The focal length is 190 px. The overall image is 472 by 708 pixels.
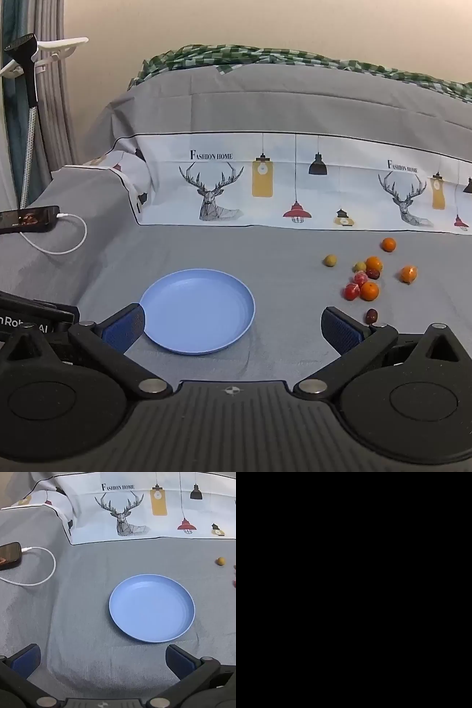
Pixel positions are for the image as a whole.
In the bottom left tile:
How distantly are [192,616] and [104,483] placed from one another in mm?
579

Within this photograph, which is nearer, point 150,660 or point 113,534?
point 150,660

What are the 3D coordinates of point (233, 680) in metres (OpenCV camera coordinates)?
(0.052, 0.039, 0.067)

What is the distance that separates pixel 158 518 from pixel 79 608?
48.4 centimetres

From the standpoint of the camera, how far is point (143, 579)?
0.50 metres

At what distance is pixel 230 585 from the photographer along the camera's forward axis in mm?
497

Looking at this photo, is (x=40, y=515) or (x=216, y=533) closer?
(x=40, y=515)

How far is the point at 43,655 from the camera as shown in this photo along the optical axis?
348 millimetres

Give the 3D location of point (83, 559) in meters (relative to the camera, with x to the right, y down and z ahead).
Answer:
(-0.108, -0.096, 0.599)

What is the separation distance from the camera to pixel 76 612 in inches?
17.87

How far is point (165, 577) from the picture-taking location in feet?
1.61

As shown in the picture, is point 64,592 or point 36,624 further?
point 64,592

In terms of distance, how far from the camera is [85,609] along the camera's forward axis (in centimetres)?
46.0

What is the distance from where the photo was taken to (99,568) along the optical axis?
56.5 centimetres

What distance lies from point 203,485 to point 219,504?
0.11 meters

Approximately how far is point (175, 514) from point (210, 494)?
19.6 cm

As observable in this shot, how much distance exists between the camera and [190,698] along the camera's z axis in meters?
0.06
